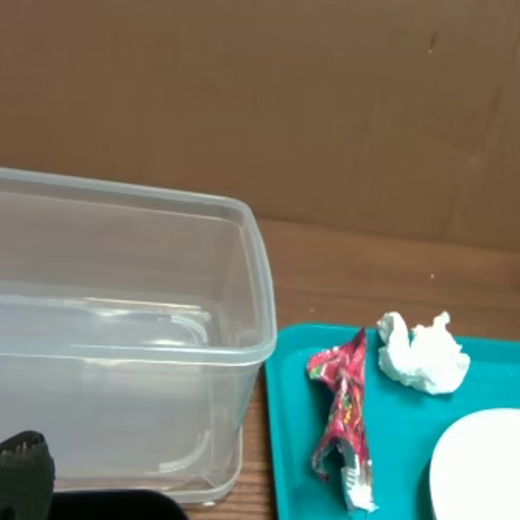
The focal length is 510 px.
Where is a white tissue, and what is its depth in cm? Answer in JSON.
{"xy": [427, 365], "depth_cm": 37.7}
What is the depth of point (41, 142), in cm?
55.5
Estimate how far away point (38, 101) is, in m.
0.53
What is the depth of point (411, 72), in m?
0.56
